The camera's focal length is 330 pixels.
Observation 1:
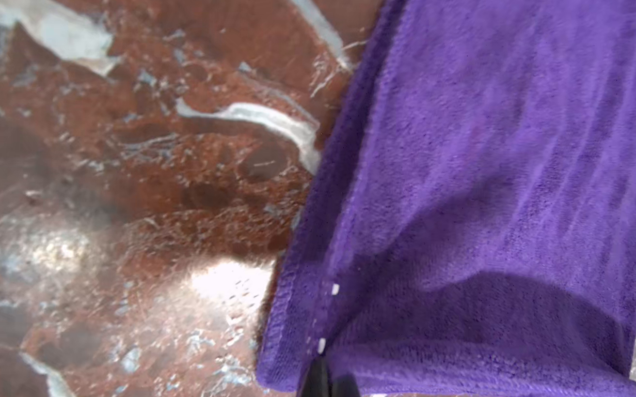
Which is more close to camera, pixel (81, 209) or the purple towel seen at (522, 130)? pixel (81, 209)
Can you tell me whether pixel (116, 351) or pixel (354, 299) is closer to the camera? pixel (116, 351)
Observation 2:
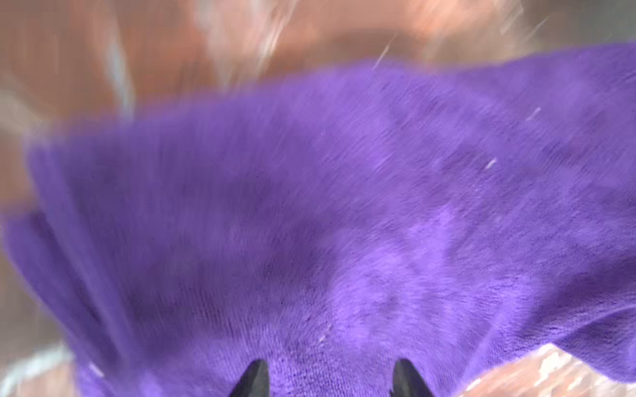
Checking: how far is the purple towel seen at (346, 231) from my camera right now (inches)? 4.9
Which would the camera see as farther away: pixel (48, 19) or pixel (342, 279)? pixel (342, 279)
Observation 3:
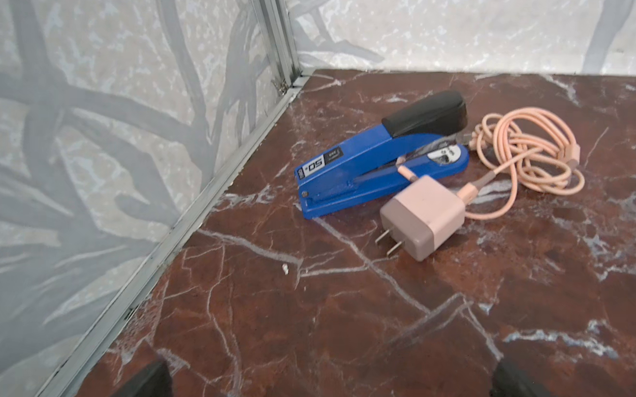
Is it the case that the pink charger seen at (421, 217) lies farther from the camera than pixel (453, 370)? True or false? true
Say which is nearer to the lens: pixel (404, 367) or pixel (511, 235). pixel (404, 367)
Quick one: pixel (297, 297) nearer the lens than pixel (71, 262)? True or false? true
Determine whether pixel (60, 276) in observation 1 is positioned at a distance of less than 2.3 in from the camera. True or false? false
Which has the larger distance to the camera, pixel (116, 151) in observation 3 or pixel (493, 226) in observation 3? pixel (116, 151) in observation 3
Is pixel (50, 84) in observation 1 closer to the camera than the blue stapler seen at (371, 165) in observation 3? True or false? true
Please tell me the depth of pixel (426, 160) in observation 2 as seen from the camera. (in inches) 5.0
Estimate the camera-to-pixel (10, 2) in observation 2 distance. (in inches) 3.5
